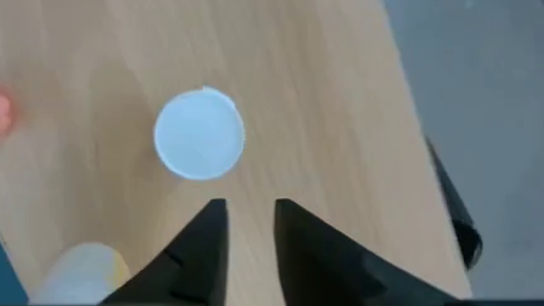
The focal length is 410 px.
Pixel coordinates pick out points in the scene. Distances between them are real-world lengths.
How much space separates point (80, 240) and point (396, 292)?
0.144 m

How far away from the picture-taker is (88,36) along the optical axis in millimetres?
158

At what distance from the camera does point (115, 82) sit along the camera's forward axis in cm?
16.3

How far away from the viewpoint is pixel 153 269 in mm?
66

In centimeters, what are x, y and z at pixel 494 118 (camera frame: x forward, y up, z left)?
(128.6, 10.2, -65.0)

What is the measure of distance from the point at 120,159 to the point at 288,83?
8.0cm

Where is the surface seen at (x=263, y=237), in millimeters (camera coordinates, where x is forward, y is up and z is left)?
(187, -38, 4)

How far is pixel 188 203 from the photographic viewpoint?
17.6 centimetres

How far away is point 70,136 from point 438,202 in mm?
172

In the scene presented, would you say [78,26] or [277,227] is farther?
[78,26]

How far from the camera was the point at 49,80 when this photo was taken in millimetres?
156

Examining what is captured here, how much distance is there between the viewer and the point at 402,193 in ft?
0.665

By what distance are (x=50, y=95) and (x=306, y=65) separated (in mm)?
109

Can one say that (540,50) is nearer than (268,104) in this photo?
No

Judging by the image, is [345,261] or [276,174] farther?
[276,174]

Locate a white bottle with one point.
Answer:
(199, 132)

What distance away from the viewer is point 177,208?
17.5cm

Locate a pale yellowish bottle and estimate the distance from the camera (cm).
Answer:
(79,270), 14.7 cm

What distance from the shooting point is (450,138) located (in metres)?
1.249
